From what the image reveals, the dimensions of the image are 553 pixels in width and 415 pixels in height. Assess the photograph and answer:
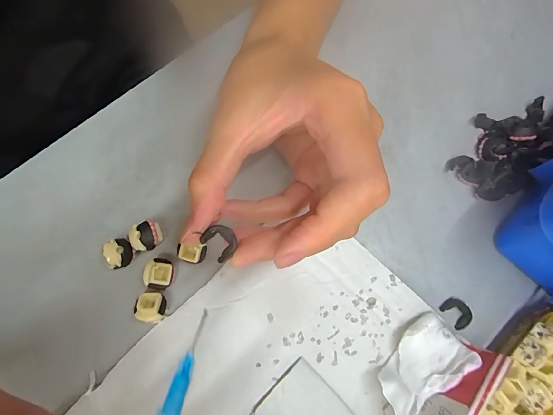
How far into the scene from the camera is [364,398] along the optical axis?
0.171m

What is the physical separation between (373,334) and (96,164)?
19.0cm

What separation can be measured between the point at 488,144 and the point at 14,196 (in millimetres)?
292

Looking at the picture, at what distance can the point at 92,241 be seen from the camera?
0.185m

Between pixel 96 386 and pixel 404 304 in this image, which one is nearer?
pixel 96 386

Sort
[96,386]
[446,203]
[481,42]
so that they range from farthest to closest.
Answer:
[481,42] → [446,203] → [96,386]

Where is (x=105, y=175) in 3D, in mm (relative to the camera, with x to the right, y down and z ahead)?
(-105, -20, 195)

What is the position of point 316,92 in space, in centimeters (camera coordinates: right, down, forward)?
(1.5, -4.5, 12.9)

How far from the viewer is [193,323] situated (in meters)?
0.174

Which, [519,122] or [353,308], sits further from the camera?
[519,122]

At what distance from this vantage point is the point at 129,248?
176 millimetres

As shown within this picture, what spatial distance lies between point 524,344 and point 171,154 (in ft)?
0.728

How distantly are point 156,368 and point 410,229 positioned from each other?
6.45 inches

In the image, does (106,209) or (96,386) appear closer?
(96,386)

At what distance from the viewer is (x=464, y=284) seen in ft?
0.643

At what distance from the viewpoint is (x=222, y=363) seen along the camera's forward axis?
16.8 cm

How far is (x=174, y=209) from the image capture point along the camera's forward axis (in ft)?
0.637

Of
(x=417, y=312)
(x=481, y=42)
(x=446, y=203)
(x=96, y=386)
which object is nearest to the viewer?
(x=96, y=386)

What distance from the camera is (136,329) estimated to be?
0.172m

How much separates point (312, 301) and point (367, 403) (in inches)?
2.23

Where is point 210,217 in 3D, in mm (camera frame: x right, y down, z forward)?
(-27, 4, 132)

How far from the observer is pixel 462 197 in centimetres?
21.4

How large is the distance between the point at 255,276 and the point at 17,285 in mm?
133
